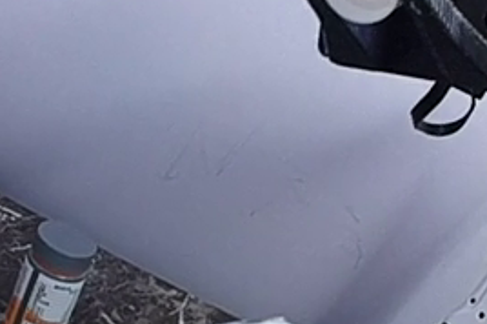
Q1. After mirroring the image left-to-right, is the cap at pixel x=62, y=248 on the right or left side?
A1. right

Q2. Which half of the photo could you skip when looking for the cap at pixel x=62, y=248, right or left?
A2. right

